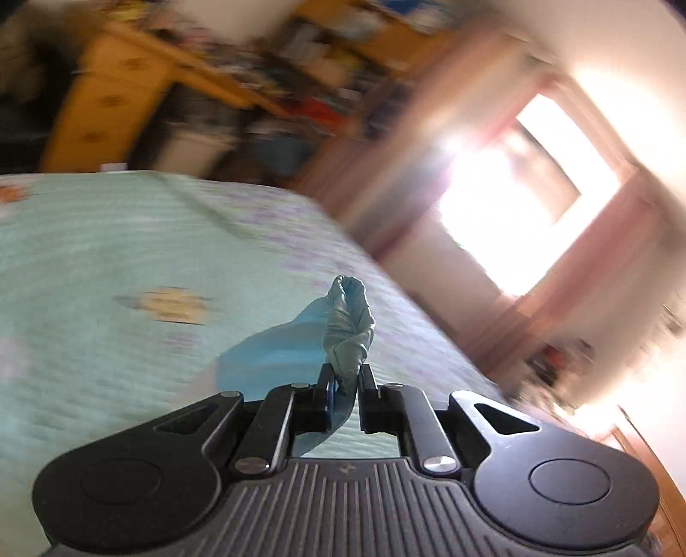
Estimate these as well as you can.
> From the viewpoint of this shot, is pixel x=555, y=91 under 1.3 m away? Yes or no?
no
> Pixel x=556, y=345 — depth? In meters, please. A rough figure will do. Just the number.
2.1
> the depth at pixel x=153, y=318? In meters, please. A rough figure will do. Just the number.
0.4
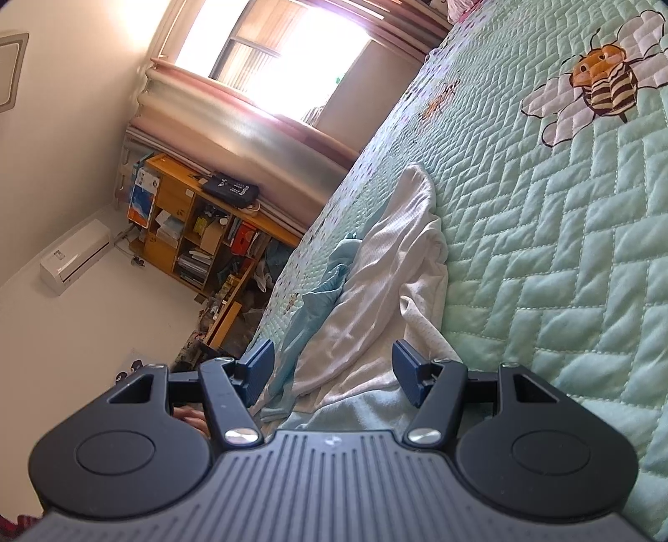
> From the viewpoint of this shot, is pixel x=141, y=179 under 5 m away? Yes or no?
yes
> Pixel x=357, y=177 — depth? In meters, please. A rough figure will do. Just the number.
1.1
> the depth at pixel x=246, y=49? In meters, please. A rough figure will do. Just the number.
2.5
